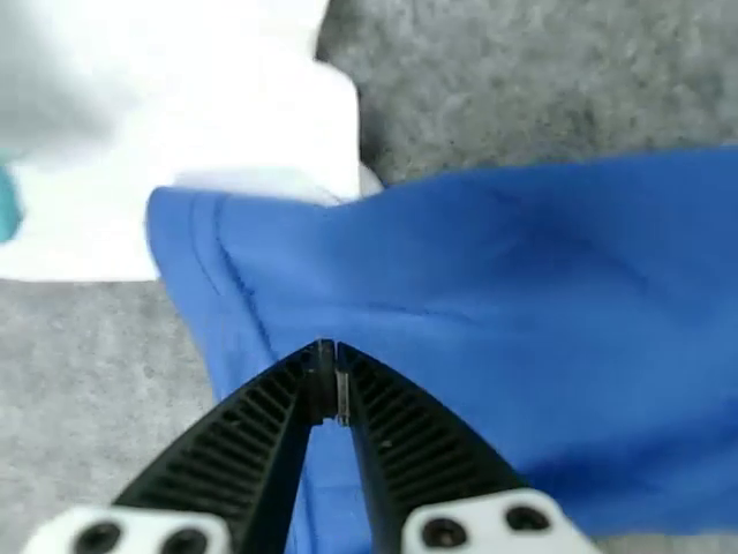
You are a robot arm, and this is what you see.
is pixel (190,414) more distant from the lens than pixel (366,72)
Yes
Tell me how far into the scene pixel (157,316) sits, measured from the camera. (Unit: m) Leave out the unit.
0.150
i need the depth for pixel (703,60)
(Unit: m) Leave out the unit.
0.114
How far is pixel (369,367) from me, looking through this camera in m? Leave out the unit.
0.115
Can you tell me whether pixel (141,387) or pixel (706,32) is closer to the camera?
pixel (706,32)
